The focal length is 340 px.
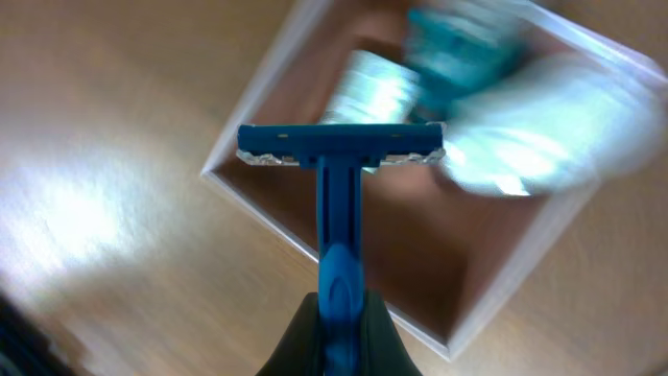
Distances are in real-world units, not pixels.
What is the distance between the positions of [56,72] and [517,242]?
0.495m

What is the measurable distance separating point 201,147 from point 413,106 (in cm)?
20.4

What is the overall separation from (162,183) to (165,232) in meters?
0.049

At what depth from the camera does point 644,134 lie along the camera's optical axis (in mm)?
256

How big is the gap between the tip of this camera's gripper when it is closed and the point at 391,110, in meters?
0.199

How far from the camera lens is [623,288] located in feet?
0.836

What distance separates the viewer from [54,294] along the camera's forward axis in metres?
0.363

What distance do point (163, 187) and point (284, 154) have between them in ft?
0.992

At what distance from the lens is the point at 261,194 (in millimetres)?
252

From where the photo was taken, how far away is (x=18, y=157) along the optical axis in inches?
14.90

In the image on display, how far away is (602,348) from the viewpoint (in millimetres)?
256

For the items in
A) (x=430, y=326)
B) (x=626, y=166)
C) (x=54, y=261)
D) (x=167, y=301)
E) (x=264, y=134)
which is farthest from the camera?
(x=54, y=261)

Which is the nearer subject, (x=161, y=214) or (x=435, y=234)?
(x=435, y=234)

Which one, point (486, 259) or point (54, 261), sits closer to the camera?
point (486, 259)

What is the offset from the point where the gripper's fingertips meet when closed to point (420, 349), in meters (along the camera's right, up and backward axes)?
(0.075, -0.102, -0.189)

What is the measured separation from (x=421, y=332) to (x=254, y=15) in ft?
1.013

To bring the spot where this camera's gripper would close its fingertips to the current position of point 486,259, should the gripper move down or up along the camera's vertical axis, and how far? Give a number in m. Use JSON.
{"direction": "down", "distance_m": 0.024}

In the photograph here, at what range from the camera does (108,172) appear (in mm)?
354

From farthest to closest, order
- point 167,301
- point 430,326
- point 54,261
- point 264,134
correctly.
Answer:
1. point 54,261
2. point 167,301
3. point 430,326
4. point 264,134

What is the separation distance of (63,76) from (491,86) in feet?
1.424

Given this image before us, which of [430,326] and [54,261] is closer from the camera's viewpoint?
[430,326]

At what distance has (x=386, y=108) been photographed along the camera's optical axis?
0.265m

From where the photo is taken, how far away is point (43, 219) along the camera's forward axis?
14.51 inches

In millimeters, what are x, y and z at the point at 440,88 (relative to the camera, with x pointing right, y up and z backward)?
(84, 75, -259)

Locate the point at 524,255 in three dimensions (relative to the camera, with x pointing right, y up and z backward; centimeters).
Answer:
(15.5, -5.5, -27.0)

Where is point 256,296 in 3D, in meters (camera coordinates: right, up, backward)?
(-0.070, -0.102, -0.315)

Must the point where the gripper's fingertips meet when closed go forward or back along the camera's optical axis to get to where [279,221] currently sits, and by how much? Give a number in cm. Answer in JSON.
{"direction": "forward", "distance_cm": 13.5}
